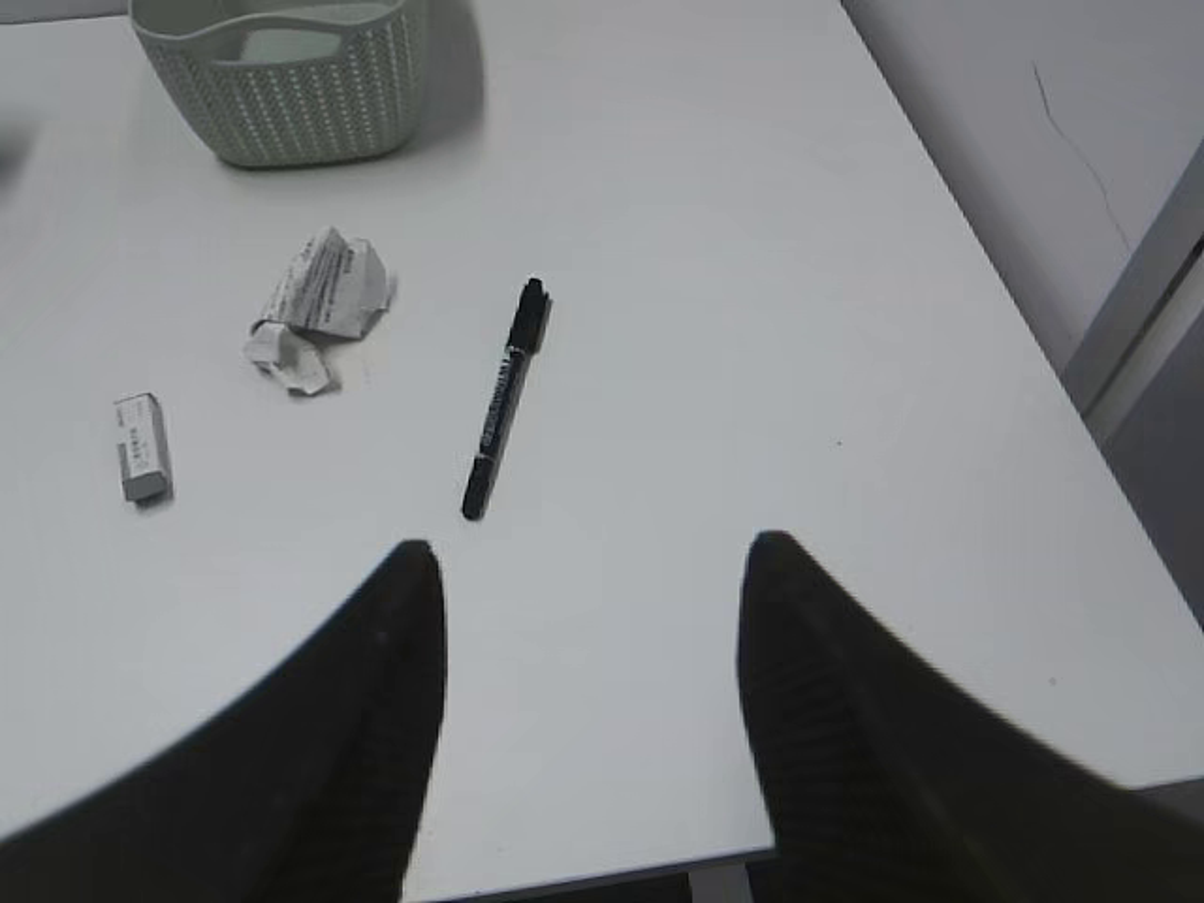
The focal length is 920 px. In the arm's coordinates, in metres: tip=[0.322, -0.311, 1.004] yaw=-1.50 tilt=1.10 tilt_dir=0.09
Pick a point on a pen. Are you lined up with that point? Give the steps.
Pen: pixel (533, 301)
Spot straight below the gripper: below the picture
Offset right in the picture ~ -0.033 m
Offset up in the picture ~ 0.267 m
Picture right, in the arm's axes = (cos(yaw), sin(yaw)) = (cos(-1.50), sin(-1.50)) = (0.071, -0.997)
Picture up, in the arm's axes = (-sin(yaw), cos(yaw)) = (0.997, 0.071)
Move = offset right * picture right + offset up * picture up = -0.033 * (0.071, -0.997) + 0.267 * (0.997, 0.071) = (0.264, 0.052) m
New position = tip + move = (0.322, -0.311) + (0.264, 0.052) = (0.586, -0.259) m
Distance to move = sqrt(0.264**2 + 0.052**2) = 0.269 m
Lined up (within 0.02 m)? 0.269 >= 0.02, so no
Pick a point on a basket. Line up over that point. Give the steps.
Basket: pixel (283, 85)
Spot straight below the gripper: below the picture
Offset right in the picture ~ -0.158 m
Offset up in the picture ~ 0.373 m
Picture right, in the arm's axes = (cos(yaw), sin(yaw)) = (cos(-1.50), sin(-1.50)) = (0.071, -0.997)
Picture up, in the arm's axes = (-sin(yaw), cos(yaw)) = (0.997, 0.071)
Move = offset right * picture right + offset up * picture up = -0.158 * (0.071, -0.997) + 0.373 * (0.997, 0.071) = (0.361, 0.184) m
New position = tip + move = (0.322, -0.311) + (0.361, 0.184) = (0.683, -0.127) m
Distance to move = sqrt(0.361**2 + 0.184**2) = 0.405 m
Lined up before moving (within 0.02 m)? 0.405 >= 0.02, so no
